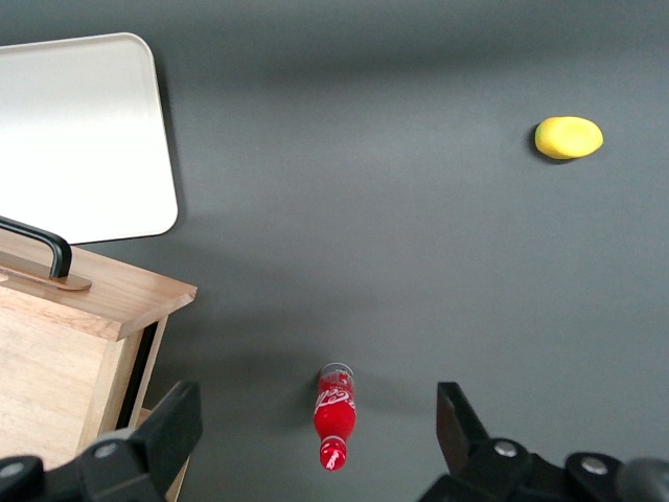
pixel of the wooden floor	not in this picture
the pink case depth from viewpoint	pink case not found
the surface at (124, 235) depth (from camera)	57.3 cm
